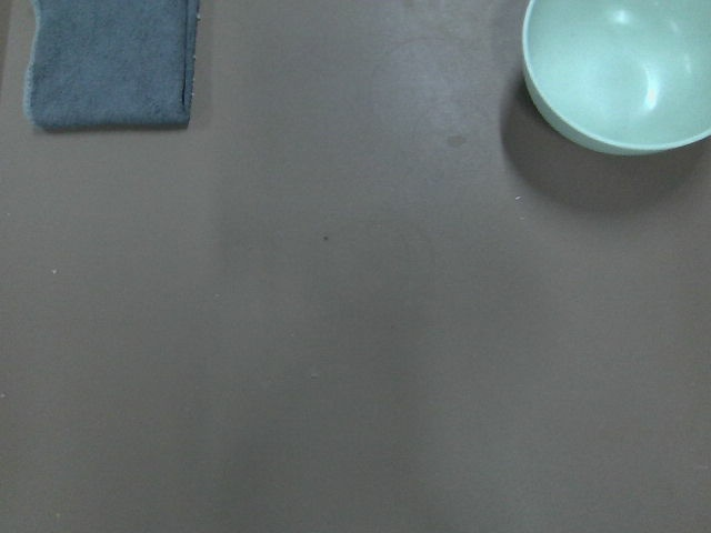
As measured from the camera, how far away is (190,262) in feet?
1.194

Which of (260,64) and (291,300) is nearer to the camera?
(291,300)

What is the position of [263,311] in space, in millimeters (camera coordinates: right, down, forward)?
(-64, 32, 355)

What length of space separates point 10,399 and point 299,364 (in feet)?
0.694

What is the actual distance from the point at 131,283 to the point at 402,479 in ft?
0.756

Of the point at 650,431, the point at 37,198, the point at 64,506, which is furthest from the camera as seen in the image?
the point at 37,198

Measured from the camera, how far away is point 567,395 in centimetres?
32.8

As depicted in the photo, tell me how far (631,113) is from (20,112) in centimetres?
44.3

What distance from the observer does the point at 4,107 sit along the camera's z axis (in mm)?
393

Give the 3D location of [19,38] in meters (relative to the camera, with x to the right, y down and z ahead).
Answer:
(-0.264, -0.178, 0.400)

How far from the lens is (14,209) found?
1.255 ft

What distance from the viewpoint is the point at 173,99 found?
0.375m

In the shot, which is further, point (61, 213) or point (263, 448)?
point (61, 213)

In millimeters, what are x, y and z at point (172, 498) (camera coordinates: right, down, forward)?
(-124, 157, 346)

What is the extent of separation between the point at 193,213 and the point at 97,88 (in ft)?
0.404

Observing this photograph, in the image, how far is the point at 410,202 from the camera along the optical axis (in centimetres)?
35.3

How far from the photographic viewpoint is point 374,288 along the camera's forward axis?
348 millimetres

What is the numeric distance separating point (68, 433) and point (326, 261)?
0.713ft

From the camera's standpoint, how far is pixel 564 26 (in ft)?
1.118

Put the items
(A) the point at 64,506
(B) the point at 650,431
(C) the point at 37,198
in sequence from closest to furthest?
(B) the point at 650,431
(A) the point at 64,506
(C) the point at 37,198

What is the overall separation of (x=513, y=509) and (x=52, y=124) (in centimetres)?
42.2

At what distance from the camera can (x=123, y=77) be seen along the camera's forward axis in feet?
1.252

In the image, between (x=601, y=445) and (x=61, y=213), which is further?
(x=61, y=213)
